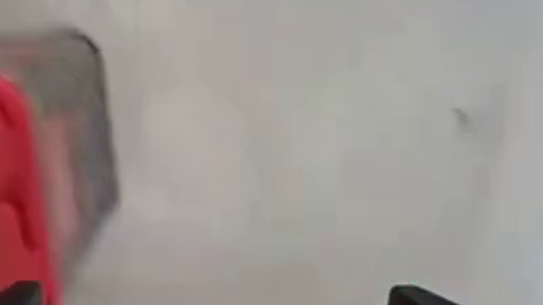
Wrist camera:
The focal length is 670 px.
Q: what depth is pixel <19, 152> at
In cm, please. Number only.
A: 13.6
Q: what depth is pixel <423, 15> at
In cm, please. Number only.
A: 21.6
Q: what depth is pixel <335, 132> at
In cm, please. Number only.
A: 22.4
Q: what depth is pixel <175, 250> at
In cm, please. Number only.
A: 23.2
Q: what depth is pixel <486, 299> at
In cm, please. Number only.
A: 24.8
Q: what depth is pixel <236, 226> at
In cm, please. Number only.
A: 23.2
